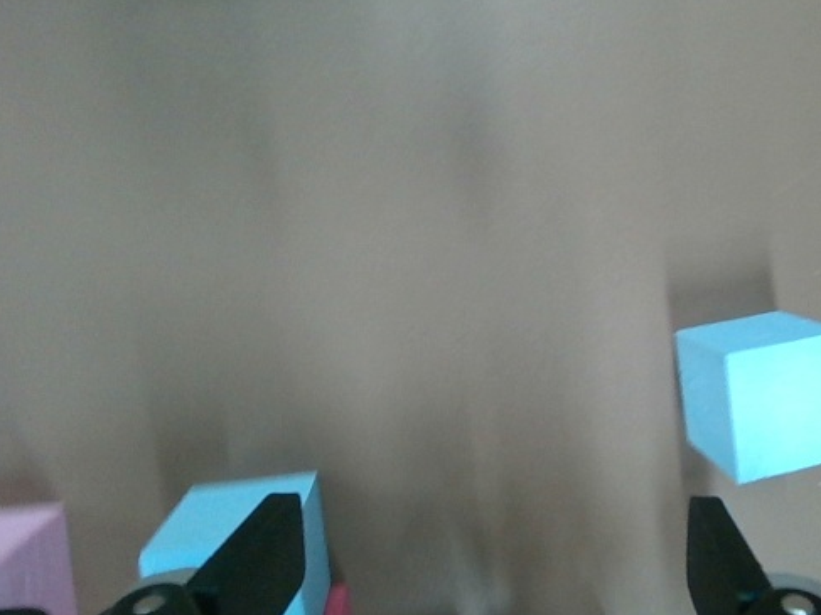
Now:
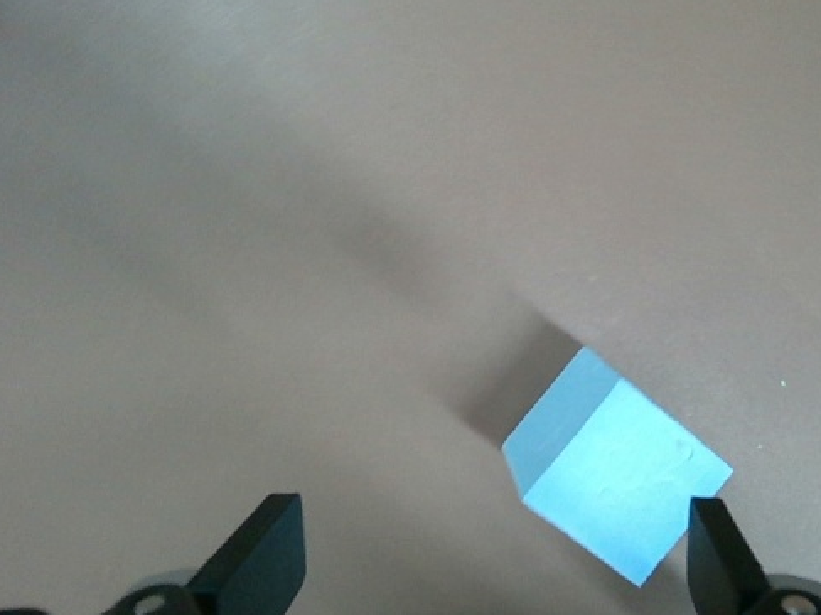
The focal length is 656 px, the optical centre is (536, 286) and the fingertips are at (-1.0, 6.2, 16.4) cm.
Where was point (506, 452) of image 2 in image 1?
[681, 345]
